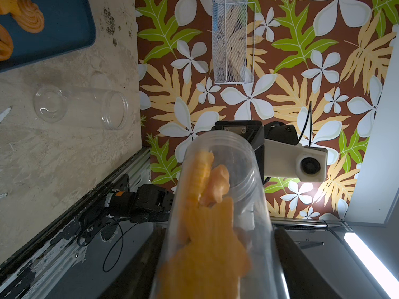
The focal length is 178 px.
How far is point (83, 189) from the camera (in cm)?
40.0
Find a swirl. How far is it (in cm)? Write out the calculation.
Location: (28, 18)
Opposite edges: (24, 30), (33, 3)
Size in the image = √((33 − 24)² + (30 − 3)²) = 28 px
Real size ≈ 3.9 cm
Depth = focal length × real size / size in the image = 178 × 3.9 / 28 = 24.8 cm
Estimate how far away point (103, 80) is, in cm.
44.3
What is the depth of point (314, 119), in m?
0.72
